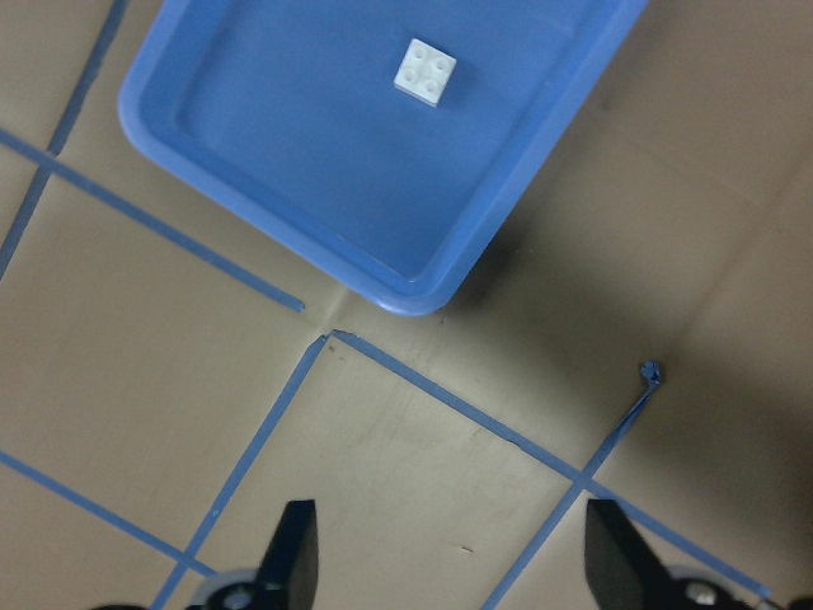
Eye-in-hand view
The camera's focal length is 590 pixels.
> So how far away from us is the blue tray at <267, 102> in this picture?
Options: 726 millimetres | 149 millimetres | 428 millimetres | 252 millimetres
428 millimetres
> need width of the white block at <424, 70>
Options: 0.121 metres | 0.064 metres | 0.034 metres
0.034 metres
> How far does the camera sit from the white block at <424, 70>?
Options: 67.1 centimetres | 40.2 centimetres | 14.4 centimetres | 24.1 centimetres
40.2 centimetres
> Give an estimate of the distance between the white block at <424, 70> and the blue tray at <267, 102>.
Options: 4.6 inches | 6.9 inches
4.6 inches
